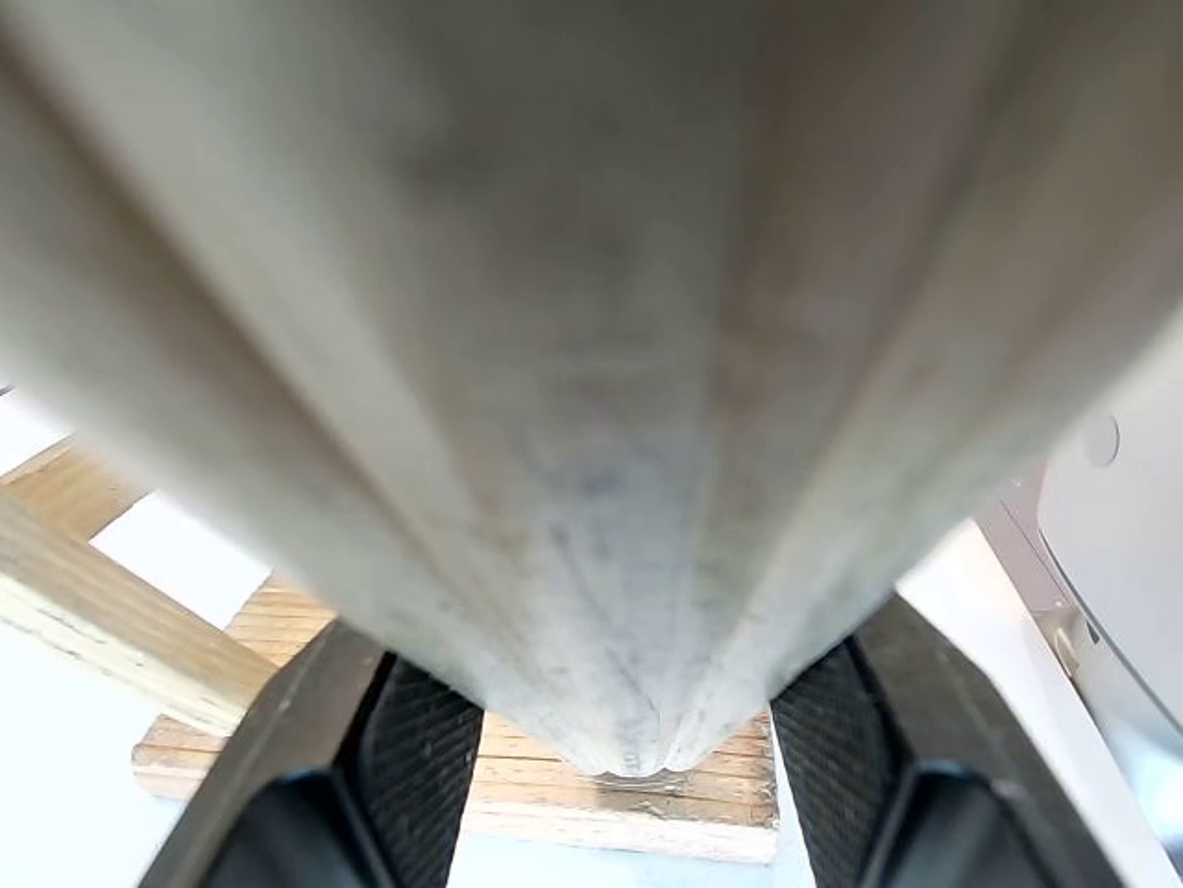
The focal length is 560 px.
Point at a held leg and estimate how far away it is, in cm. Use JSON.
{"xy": [592, 370], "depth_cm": 4.1}
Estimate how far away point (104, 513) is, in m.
0.152
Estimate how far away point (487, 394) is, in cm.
4.3
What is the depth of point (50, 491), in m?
0.139
